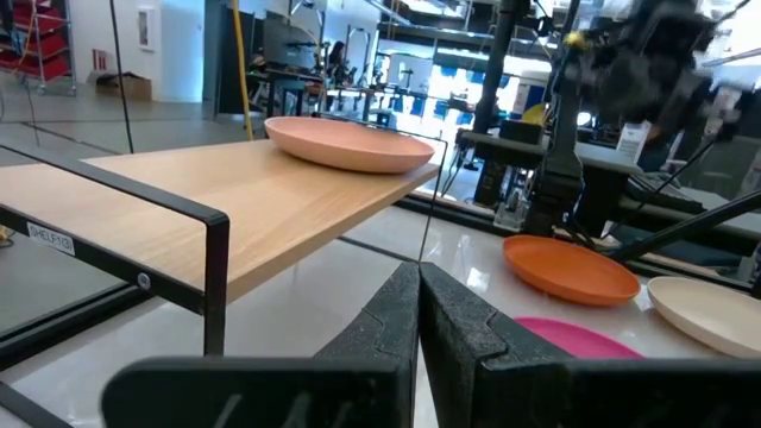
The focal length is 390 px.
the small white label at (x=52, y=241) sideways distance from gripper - 176 mm to the left
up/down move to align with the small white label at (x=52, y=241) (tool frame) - 21 mm down
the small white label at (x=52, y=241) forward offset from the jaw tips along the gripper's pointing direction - 78 mm
